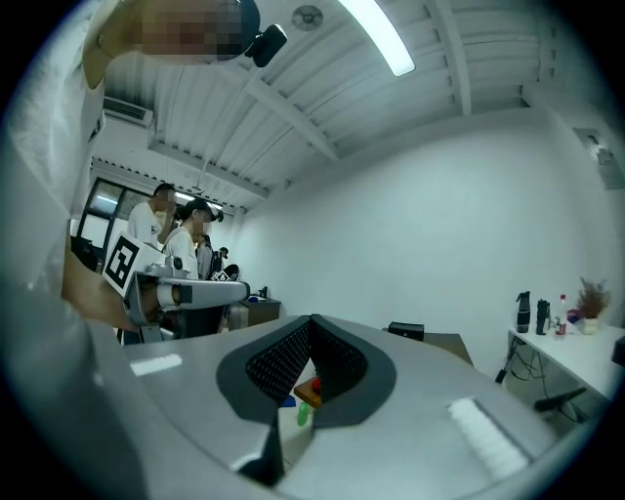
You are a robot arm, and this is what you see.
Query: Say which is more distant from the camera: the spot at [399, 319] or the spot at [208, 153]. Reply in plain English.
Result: That would be the spot at [208, 153].
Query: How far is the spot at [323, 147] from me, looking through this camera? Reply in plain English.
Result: Looks like 169 cm.
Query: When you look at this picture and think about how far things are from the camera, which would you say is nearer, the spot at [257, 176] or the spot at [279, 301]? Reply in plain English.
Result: That's the spot at [279, 301].
